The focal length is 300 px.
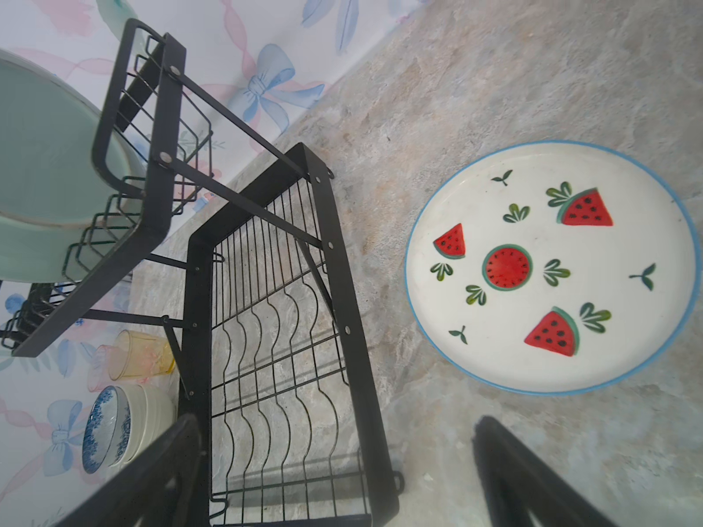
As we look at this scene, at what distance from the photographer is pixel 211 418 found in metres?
0.434

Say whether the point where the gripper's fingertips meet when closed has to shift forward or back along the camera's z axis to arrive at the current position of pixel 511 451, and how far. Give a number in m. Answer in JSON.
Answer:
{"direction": "back", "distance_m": 0.017}

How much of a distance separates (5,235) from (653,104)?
0.491 meters

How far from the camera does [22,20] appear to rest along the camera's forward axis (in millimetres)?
366

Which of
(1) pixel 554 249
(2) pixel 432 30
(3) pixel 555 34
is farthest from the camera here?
(2) pixel 432 30

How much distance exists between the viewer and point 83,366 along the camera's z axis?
702 millimetres

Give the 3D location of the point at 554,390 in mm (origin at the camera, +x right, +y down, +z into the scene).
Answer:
(154, 91, 233)

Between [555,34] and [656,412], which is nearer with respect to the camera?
[656,412]

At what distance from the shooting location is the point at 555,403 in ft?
0.785

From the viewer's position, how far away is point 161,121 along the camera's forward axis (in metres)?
0.208

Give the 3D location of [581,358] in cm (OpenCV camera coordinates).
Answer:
(17.2, 6.6, 23.1)

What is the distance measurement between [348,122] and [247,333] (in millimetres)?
350

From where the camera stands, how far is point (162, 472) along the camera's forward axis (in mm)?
71

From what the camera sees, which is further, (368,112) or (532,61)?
(368,112)

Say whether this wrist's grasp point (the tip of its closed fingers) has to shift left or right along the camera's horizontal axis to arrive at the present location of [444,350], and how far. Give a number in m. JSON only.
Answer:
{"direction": "right", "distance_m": 0.090}

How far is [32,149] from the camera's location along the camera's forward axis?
223mm

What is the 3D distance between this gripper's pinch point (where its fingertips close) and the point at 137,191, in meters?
0.194

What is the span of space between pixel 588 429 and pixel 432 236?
0.191 m

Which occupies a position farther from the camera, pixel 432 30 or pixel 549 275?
pixel 432 30

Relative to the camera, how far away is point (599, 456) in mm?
219

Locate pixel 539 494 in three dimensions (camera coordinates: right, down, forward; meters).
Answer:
(0.041, 0.047, 0.066)

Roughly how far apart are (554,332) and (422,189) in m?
0.190

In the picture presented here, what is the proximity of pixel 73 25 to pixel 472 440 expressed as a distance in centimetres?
67.2

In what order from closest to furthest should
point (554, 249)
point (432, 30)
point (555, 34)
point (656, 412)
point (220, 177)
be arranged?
point (656, 412) < point (554, 249) < point (555, 34) < point (432, 30) < point (220, 177)

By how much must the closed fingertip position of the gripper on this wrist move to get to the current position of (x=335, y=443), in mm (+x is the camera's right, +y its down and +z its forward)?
(-13, 136, 232)

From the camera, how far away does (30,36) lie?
380 mm

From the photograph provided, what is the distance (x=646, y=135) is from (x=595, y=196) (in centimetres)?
6.0
